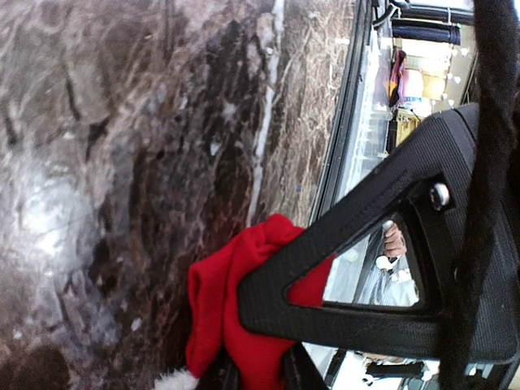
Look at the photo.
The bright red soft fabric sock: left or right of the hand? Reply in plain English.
Confirmed: left.

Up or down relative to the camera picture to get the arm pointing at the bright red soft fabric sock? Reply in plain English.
Shift up, then it points at the bright red soft fabric sock.

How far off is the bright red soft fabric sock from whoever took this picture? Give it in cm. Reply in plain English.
About 7.4 cm.

